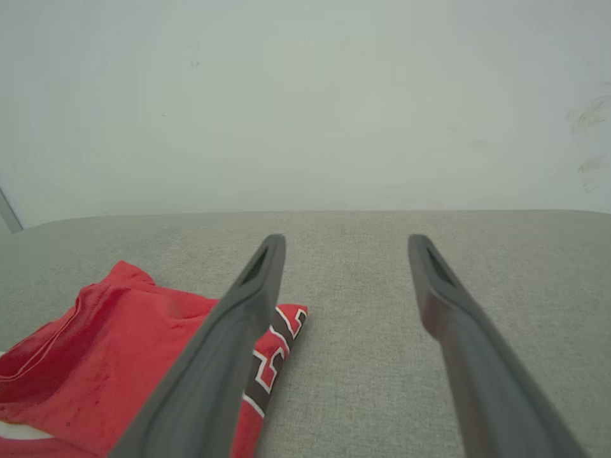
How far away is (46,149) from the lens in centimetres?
83.6

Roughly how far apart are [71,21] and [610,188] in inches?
44.69

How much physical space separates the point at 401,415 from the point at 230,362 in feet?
0.587

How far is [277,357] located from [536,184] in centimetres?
59.9

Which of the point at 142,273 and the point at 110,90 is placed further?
the point at 110,90

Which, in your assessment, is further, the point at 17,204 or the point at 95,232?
the point at 17,204

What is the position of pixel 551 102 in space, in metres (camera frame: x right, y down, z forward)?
(0.430, -0.224, 0.486)

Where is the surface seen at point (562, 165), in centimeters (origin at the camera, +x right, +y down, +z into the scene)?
(48.4, -12.1, 52.5)

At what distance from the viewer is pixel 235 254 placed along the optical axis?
0.406 metres

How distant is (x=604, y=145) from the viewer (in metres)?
0.489

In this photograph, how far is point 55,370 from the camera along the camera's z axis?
0.236 m

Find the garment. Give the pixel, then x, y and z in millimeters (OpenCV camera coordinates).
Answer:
(103, 363), at (-148, 99, 243)

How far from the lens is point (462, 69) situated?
0.507 m

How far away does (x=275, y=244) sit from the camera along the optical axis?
0.331 ft

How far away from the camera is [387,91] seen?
0.556 meters

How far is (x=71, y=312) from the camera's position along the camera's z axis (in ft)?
0.906

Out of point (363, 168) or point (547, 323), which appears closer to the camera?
point (547, 323)

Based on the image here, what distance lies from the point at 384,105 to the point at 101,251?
523 millimetres
